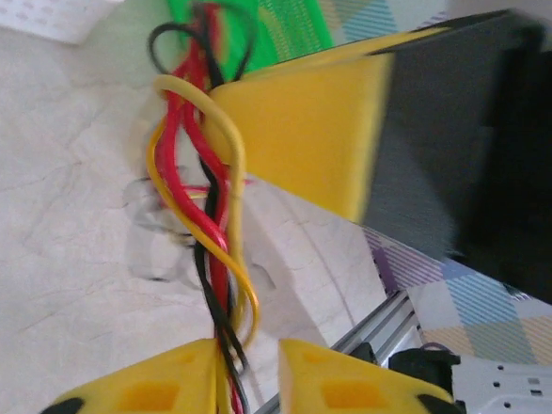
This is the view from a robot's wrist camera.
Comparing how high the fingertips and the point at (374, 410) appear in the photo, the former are higher.
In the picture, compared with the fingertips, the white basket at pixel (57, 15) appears higher.
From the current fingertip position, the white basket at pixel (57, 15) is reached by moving 160 mm left, 91 mm up and 287 mm forward.
